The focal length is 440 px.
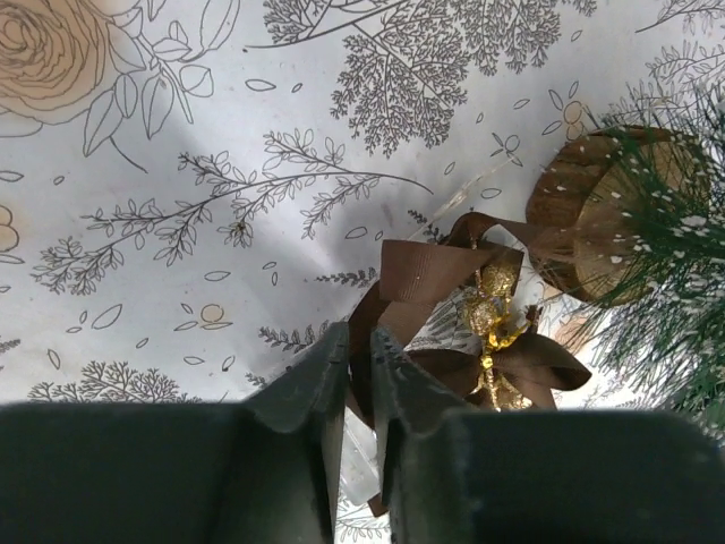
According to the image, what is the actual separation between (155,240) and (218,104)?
4.6cm

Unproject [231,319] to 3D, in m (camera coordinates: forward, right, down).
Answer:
(0.157, -0.047, 0.015)

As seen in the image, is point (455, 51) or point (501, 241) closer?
point (455, 51)

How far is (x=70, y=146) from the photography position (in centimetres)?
12.0

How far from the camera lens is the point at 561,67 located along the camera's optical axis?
171 millimetres

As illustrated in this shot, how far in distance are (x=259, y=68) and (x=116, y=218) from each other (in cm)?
6.2

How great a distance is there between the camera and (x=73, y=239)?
12.9 cm

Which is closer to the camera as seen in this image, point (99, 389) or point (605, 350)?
point (99, 389)

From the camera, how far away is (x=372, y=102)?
148 mm

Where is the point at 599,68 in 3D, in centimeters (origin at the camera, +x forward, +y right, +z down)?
(17.9, 9.6, -8.5)

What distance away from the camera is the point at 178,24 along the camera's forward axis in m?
0.12

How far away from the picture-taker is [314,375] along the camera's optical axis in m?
0.10

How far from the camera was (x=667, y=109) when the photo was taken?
0.20 meters

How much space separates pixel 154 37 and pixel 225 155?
0.117ft

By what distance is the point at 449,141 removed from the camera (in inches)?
6.47

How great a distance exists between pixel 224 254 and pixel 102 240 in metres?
0.04

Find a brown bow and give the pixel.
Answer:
[436, 289]

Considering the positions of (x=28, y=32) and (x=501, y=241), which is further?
(x=501, y=241)
